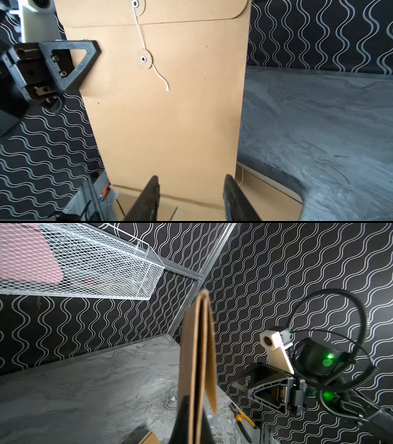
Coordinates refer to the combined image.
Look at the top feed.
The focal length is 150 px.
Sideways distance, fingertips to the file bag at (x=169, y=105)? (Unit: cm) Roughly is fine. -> left 3
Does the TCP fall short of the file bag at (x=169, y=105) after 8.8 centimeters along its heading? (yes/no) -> Yes.
